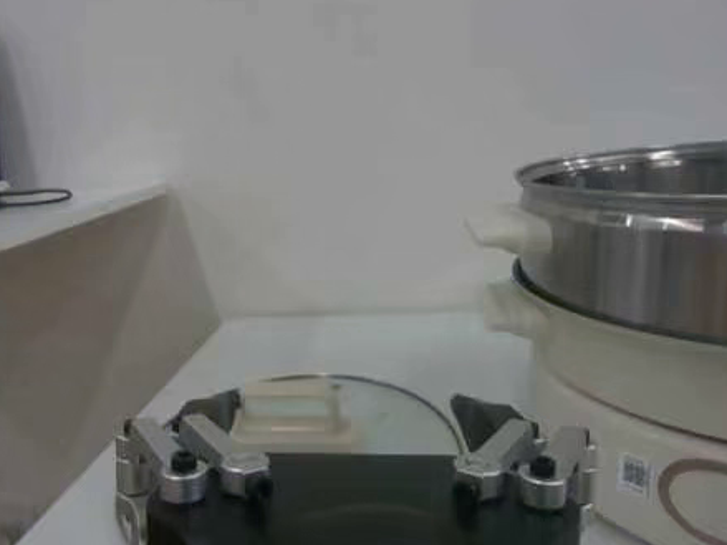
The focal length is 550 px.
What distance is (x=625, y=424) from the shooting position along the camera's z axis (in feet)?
1.088

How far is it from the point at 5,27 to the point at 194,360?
550 millimetres

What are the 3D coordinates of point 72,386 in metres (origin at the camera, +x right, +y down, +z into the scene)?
(-0.499, 0.195, 0.897)

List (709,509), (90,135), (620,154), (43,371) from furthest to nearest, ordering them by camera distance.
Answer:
(43,371) → (90,135) → (620,154) → (709,509)

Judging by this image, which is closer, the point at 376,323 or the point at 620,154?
the point at 620,154

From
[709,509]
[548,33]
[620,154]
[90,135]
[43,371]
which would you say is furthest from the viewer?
[43,371]

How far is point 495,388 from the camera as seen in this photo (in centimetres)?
56.1

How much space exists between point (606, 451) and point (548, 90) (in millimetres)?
485

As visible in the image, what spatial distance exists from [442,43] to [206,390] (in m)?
0.510

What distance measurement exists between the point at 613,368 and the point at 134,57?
70.8 centimetres

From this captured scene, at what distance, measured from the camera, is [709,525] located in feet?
1.012

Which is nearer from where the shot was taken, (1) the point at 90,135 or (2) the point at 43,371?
(1) the point at 90,135

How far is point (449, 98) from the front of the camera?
27.67 inches

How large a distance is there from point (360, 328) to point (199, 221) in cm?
28.4

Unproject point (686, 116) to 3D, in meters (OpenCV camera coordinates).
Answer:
(0.382, -0.185, 0.668)

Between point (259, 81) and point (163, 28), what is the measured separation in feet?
0.495

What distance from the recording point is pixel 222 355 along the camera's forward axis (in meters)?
0.700

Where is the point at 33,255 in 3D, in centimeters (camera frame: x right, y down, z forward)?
(-52.8, -2.6, 83.4)

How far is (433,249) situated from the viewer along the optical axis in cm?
75.6

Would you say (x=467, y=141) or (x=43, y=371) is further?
(x=43, y=371)

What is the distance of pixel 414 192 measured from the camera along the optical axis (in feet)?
2.424

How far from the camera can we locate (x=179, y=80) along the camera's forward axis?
0.732 m

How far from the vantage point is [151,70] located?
0.732 m
